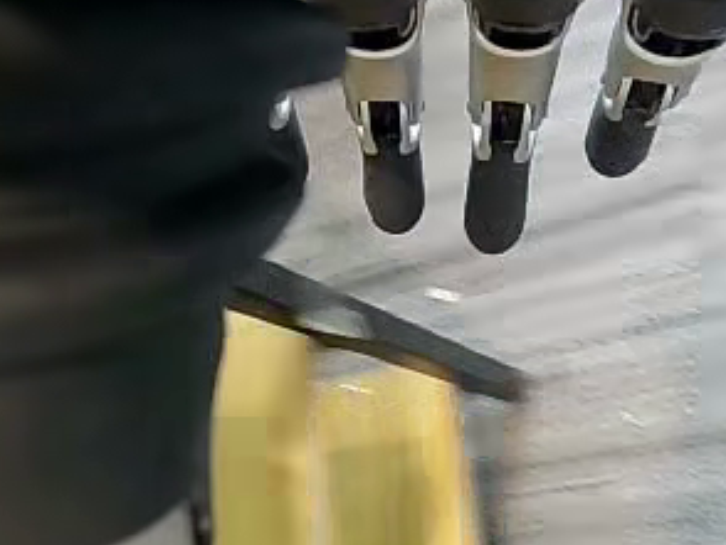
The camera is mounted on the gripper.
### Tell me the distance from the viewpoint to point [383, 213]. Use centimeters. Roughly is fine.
18 cm

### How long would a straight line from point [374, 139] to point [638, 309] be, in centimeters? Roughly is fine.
52 cm

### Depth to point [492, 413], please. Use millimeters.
668 mm

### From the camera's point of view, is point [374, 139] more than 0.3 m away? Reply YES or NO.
NO

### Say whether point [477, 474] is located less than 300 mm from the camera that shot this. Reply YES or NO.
NO

